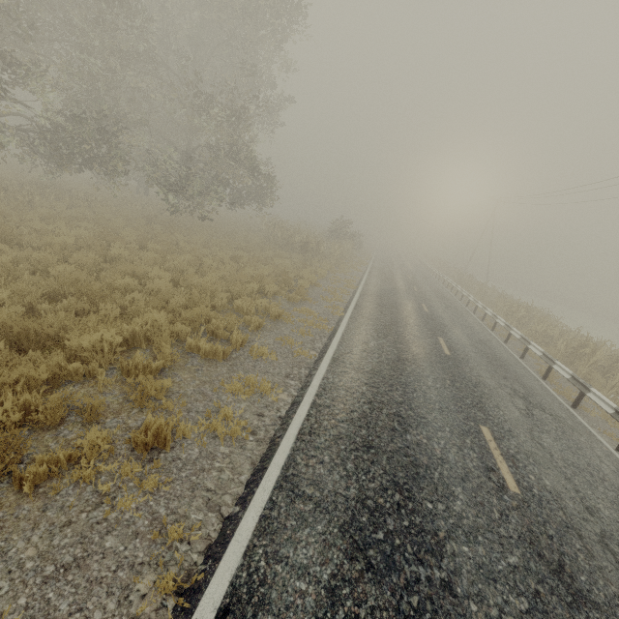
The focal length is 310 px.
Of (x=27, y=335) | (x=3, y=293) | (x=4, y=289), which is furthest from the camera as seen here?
(x=4, y=289)

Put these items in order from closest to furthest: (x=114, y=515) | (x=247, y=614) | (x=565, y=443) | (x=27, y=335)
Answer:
(x=247, y=614) → (x=114, y=515) → (x=27, y=335) → (x=565, y=443)

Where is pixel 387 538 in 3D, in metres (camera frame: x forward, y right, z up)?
(3.62, 0.91, -2.67)

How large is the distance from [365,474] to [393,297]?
13.5 meters

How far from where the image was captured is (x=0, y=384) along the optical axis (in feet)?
13.3

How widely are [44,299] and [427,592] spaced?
9.05 metres

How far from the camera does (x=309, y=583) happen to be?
2.98 m

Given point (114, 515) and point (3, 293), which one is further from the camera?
point (3, 293)

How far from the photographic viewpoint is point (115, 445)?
402cm

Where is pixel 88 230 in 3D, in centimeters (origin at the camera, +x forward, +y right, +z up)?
(1249, -892, 318)

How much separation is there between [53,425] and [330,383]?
461cm

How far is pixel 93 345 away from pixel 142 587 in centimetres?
413

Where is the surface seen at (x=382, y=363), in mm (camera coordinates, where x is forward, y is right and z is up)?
(8328, 1965, -1444)

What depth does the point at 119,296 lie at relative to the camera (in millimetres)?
7293

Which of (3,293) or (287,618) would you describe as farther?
(3,293)

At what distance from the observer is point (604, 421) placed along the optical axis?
31.7 feet

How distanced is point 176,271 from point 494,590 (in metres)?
11.1

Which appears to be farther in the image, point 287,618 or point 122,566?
point 122,566

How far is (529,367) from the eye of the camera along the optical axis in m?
12.8

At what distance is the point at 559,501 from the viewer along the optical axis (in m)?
5.04

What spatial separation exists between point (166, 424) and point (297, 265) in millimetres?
14683

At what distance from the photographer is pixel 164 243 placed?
1280cm
